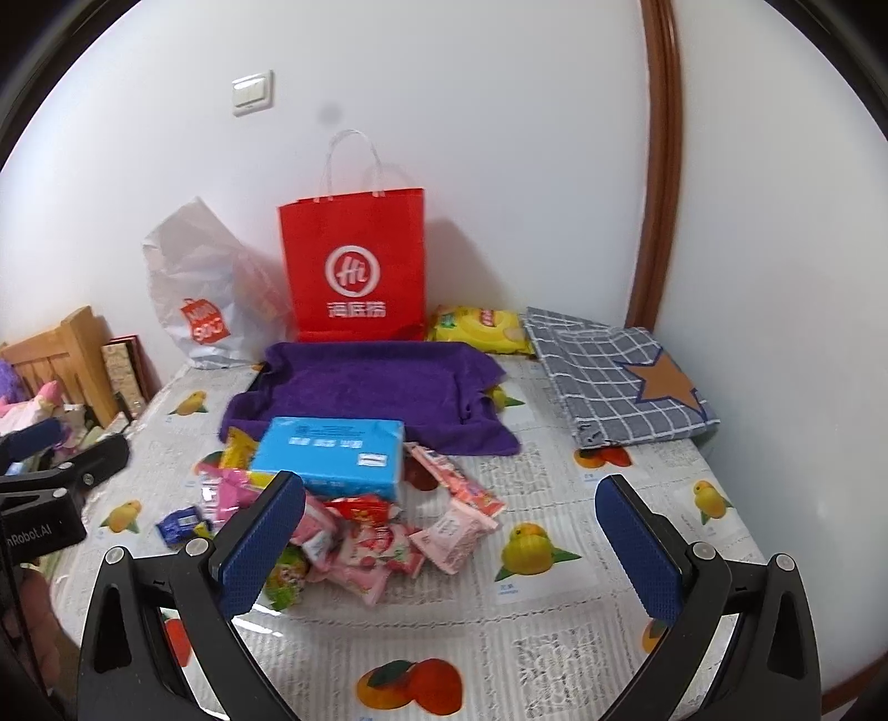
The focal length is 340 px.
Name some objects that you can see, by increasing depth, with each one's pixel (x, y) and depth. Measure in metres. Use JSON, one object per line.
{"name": "green snack package", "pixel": [283, 587], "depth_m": 0.209}
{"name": "pink snack package", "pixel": [369, 584], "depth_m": 0.240}
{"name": "pink snack package", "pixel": [218, 502], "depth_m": 0.249}
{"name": "pink snack package", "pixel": [390, 546], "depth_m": 0.269}
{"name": "red and white candy wrapper", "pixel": [368, 508], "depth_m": 0.279}
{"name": "pink snack package", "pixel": [448, 543], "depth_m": 0.282}
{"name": "blue box", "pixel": [332, 457], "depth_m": 0.313}
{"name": "yellow chip bag", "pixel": [240, 448], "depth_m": 0.322}
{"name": "pink snack package", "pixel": [463, 488], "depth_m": 0.337}
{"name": "white plastic bag", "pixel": [208, 292], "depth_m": 0.435}
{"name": "red paper bag", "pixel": [355, 262], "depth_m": 0.487}
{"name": "purple towel", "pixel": [437, 390], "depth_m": 0.496}
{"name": "gray checkered cloth", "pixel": [581, 358], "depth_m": 0.552}
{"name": "yellow chip bag", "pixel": [487, 330], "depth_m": 0.588}

